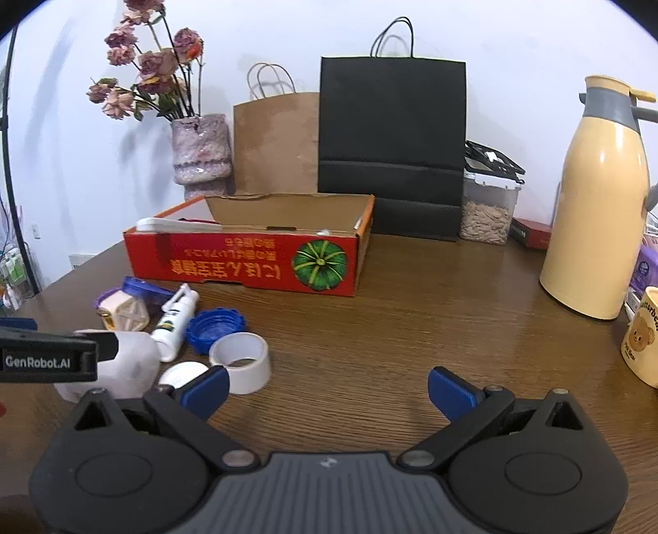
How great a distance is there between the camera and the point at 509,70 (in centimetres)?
40.0

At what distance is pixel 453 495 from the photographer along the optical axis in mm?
44

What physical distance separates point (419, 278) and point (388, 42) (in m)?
0.483

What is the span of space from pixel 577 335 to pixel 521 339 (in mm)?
87

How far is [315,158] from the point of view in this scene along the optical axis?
530 millimetres

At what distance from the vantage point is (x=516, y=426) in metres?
0.076

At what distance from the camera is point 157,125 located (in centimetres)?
62.7

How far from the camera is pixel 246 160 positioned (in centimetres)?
57.9

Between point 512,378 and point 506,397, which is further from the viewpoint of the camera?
point 512,378

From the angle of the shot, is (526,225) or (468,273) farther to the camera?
(526,225)

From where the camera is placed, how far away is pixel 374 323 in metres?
0.289

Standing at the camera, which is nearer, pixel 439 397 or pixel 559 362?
pixel 439 397

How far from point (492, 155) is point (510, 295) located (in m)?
0.275

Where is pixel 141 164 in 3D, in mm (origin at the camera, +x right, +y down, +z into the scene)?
(-544, -382, 694)

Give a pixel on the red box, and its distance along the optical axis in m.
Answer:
[247, 263], 0.330 m

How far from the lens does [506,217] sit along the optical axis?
1.524 ft

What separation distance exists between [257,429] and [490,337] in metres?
0.222

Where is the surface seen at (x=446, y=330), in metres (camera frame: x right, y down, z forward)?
(0.111, 0.032, 0.276)
